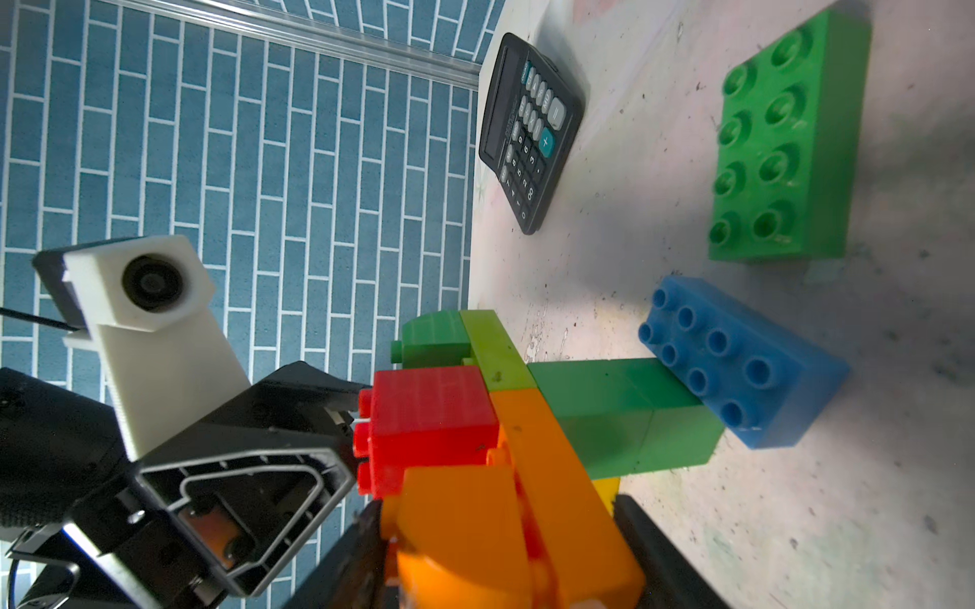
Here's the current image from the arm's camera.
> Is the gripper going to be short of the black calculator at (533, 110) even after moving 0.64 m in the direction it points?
No.
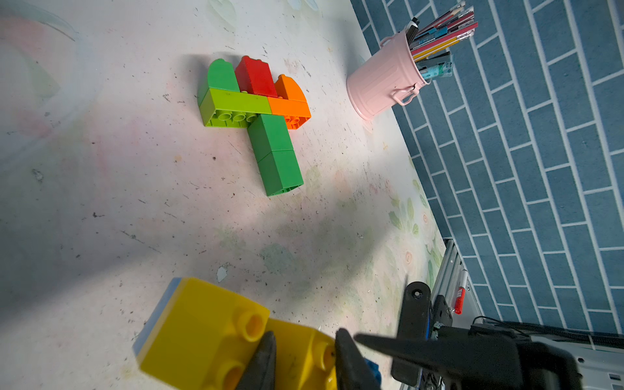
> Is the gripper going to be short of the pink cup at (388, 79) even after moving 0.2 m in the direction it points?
Yes.
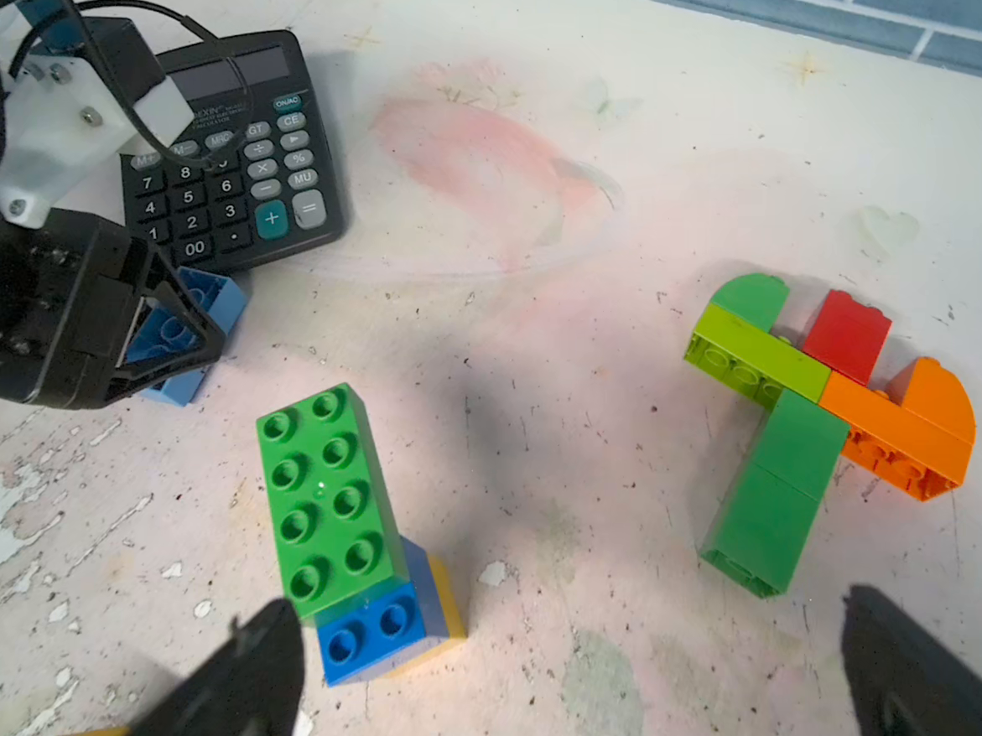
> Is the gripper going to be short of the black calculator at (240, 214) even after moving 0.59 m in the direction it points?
No.
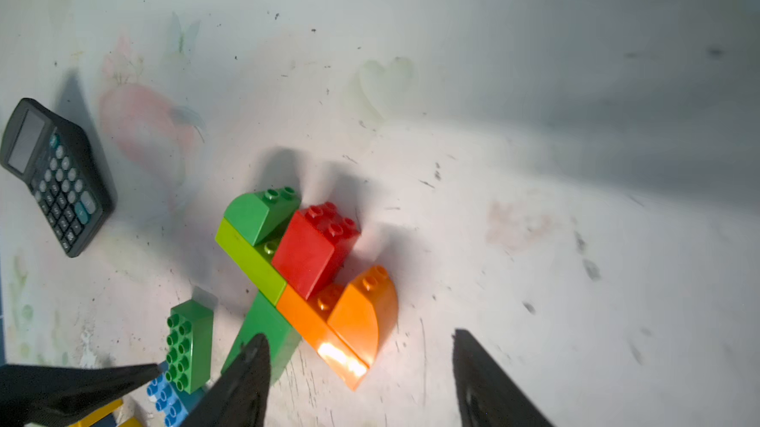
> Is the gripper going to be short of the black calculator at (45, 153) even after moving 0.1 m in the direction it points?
Yes.
